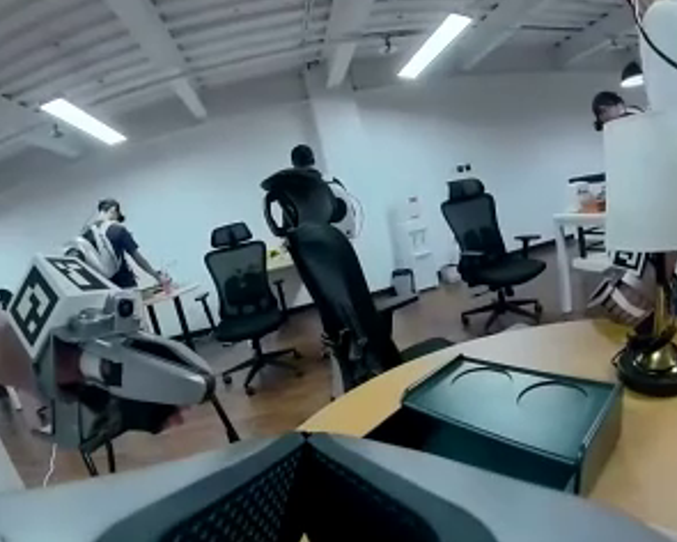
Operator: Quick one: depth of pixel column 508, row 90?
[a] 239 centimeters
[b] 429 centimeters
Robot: [b]
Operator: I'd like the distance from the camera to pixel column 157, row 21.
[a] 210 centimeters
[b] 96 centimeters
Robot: [a]
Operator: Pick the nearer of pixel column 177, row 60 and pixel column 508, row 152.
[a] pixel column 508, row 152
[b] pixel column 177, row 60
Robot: [b]
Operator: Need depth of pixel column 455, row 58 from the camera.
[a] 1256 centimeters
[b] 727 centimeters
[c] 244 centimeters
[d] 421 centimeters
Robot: [d]
